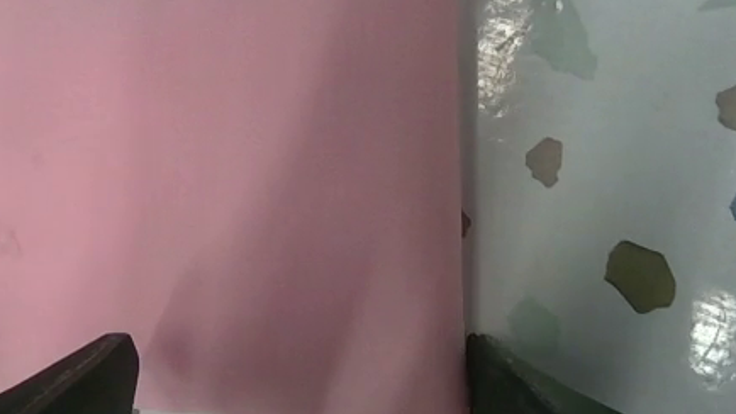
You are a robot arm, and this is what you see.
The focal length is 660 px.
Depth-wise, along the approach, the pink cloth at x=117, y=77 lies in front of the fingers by 0.060 m.
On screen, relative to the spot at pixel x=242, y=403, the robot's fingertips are higher.
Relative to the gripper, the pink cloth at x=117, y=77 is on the left.
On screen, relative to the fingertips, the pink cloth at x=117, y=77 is higher.
